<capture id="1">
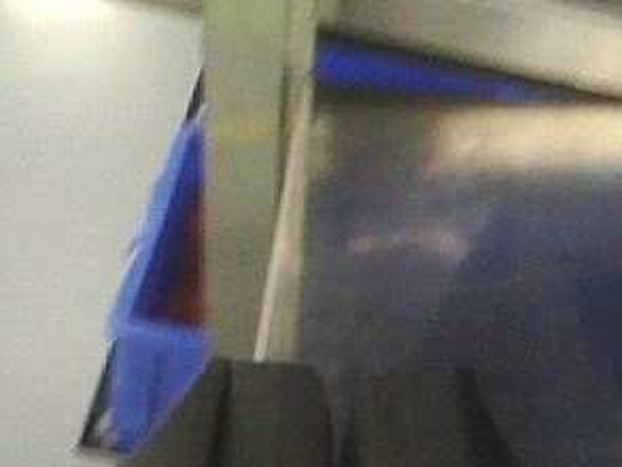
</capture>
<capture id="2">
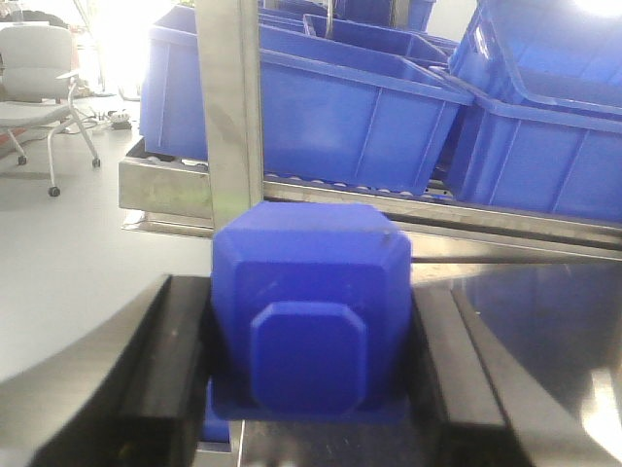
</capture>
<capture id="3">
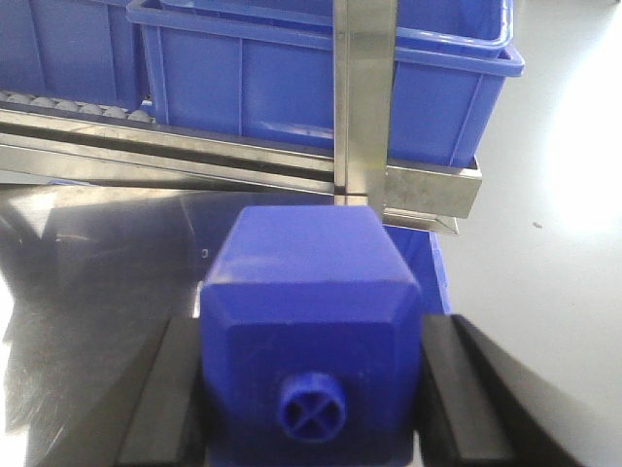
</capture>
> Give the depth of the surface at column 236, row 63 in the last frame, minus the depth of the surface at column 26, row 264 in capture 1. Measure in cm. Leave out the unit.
-99.6
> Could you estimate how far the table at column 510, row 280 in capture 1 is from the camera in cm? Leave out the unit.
44.3
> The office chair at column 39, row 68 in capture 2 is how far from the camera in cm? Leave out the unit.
260.4
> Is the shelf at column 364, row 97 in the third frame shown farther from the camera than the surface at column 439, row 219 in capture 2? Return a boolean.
False
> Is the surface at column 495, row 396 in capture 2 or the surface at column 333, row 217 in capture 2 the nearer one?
surface at column 495, row 396 in capture 2
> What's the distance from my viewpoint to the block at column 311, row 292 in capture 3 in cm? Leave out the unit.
8.4
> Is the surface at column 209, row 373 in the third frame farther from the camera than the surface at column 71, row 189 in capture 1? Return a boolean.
False
